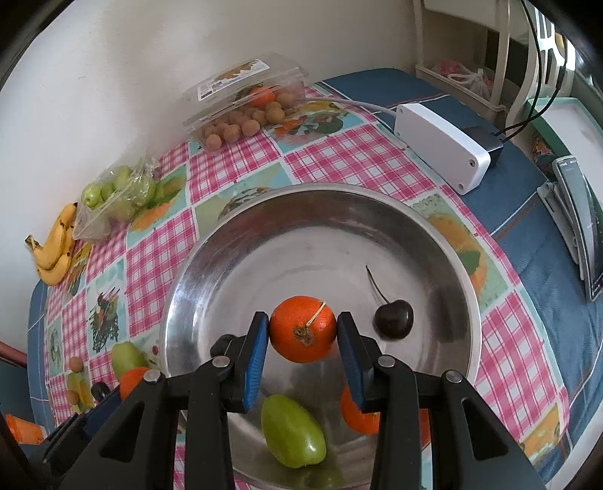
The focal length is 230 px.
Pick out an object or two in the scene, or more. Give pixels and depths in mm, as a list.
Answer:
- green mango (293, 435): 109 mm
- cherry (393, 319): 140 mm
- bowl (264, 234): 201 mm
- stemmed orange (302, 329): 109 mm

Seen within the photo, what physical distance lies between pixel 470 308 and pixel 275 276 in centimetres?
15.1

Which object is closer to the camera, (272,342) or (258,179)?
(272,342)

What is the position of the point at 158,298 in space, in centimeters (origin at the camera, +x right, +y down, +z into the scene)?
(-15.3, 4.3, 21.4)

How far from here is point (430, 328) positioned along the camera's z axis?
142 millimetres

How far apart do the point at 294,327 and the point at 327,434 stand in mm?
97

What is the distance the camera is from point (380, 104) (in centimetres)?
27.3

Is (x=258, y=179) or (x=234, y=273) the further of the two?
(x=258, y=179)

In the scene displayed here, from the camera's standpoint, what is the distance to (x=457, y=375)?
0.204ft

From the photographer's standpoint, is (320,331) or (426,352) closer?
(320,331)

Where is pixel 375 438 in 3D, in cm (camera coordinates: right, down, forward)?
(5.2, 12.5, 11.8)

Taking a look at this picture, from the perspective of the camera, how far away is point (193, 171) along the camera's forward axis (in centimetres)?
29.6

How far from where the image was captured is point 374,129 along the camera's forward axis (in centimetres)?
24.3

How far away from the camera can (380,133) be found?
0.239m

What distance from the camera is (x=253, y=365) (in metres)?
0.081

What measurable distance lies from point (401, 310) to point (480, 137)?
0.712 feet

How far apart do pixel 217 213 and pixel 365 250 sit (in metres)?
0.160

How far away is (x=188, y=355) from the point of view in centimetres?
16.3
